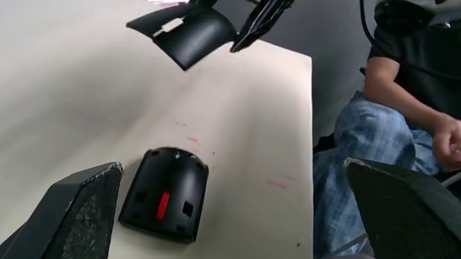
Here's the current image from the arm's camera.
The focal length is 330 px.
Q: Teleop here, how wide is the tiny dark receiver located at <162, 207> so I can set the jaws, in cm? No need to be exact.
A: 6
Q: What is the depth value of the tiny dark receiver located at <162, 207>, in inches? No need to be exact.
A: 10
